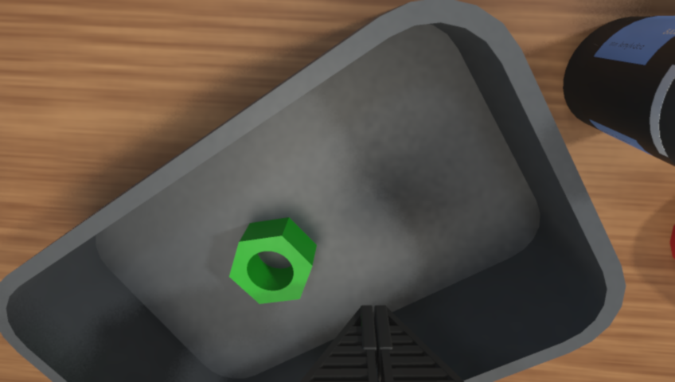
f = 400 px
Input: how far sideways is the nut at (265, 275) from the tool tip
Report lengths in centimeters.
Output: 6 centimeters left, more or less.
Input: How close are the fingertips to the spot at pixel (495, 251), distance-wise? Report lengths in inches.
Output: I'd put it at 3 inches.
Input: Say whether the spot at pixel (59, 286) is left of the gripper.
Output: yes
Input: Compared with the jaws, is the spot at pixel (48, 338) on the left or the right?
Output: Confirmed: left.
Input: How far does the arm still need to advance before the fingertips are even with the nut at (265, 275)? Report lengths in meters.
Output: 0.05 meters.
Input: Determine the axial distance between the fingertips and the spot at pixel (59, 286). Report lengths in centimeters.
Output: 3 centimeters in the pointing direction.
